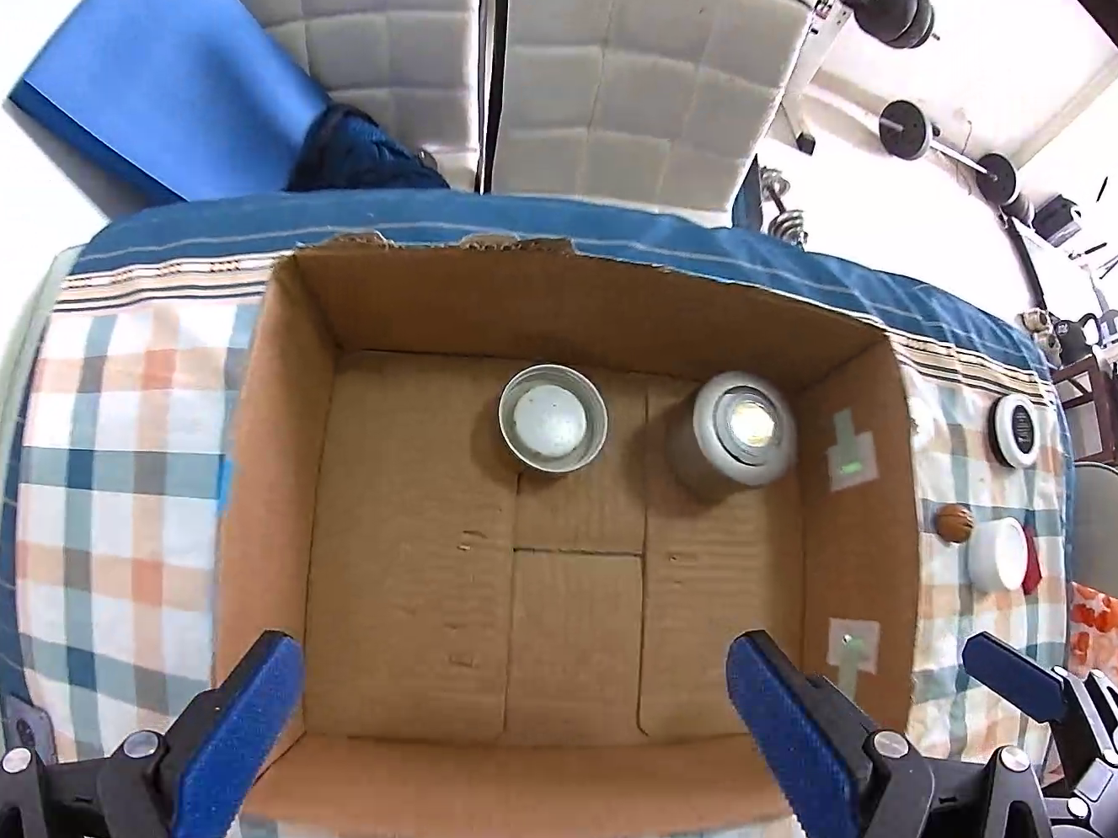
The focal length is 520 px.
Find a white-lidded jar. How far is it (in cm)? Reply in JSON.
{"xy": [553, 414], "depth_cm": 28.4}
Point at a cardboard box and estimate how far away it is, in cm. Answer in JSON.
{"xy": [516, 642], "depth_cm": 28.3}
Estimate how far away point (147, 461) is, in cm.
28.1
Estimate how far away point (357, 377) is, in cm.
29.9
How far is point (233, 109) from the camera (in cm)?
44.1
